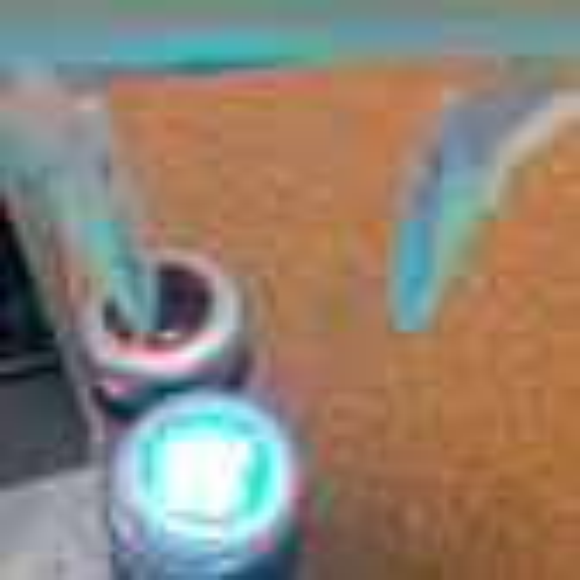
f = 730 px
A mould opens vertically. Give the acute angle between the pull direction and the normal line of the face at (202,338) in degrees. 23
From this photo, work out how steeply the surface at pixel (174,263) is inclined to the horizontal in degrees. 8
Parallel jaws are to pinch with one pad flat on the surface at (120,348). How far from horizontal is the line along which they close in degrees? 69
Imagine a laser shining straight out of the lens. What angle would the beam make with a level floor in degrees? 50
